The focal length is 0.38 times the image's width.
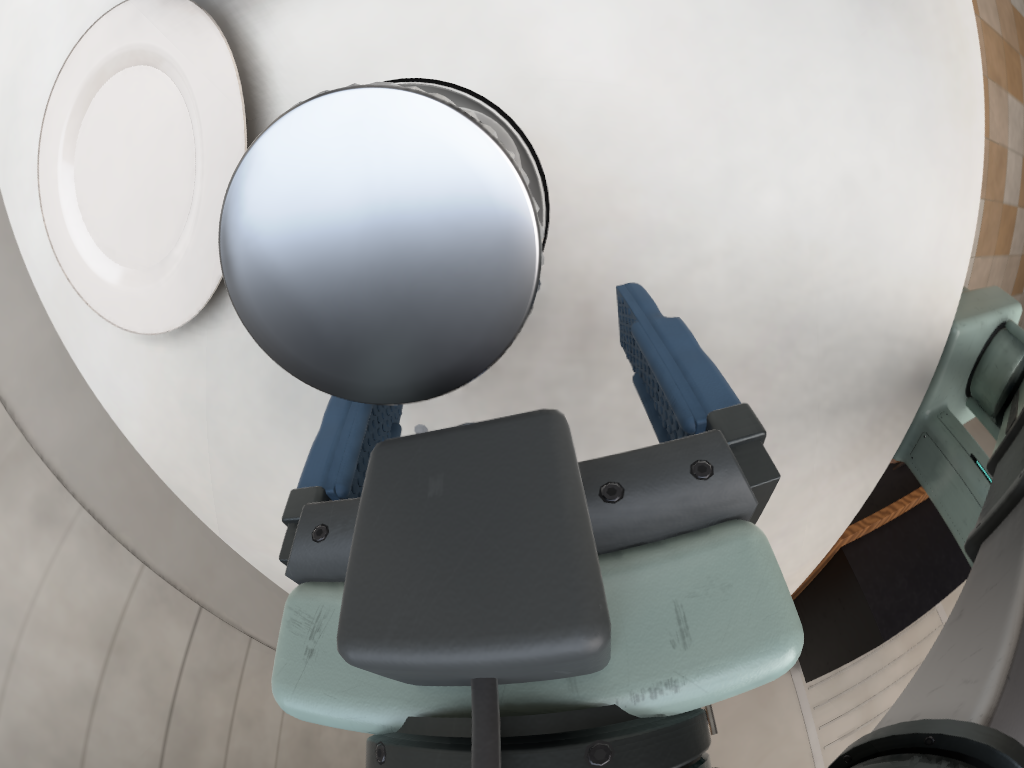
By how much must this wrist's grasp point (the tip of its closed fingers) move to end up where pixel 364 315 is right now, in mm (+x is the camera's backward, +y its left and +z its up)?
(94, 22, -6)

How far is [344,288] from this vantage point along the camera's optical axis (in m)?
0.060

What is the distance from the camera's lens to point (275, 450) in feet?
0.875

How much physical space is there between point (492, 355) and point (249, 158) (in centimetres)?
5.5

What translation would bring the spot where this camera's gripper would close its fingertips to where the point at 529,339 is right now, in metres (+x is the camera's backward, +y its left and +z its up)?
(-0.060, -0.013, 0.007)

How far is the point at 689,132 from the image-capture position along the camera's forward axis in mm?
148

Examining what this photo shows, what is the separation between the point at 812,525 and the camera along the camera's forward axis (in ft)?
1.299

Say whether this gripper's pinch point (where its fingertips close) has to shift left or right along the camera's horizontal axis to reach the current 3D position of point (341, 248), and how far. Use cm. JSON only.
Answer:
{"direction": "left", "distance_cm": 2.4}

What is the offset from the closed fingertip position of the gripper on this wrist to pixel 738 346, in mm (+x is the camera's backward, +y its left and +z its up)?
(-67, -151, 6)

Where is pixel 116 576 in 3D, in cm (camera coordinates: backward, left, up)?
(-33.0, 62.6, -30.5)

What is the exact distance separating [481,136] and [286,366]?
56 millimetres

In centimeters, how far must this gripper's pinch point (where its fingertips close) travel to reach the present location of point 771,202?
17.0

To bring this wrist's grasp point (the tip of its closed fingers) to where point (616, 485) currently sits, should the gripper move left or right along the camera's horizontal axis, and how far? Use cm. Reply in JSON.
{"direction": "right", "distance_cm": 2.3}

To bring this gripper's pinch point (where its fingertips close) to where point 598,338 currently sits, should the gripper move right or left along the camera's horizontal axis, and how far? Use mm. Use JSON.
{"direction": "right", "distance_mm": 53}

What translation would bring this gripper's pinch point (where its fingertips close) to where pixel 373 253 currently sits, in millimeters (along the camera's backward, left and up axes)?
(100, 19, 3)

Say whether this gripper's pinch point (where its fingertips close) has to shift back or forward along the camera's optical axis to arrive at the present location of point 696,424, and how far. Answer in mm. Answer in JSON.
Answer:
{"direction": "back", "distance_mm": 70}

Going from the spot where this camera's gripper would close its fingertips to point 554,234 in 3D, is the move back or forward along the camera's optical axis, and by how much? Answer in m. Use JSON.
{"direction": "forward", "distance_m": 0.025}

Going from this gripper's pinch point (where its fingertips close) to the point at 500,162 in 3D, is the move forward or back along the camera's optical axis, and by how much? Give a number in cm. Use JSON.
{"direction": "back", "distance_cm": 10.7}

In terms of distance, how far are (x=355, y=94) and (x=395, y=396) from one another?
0.179 ft

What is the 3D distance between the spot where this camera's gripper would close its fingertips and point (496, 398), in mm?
89
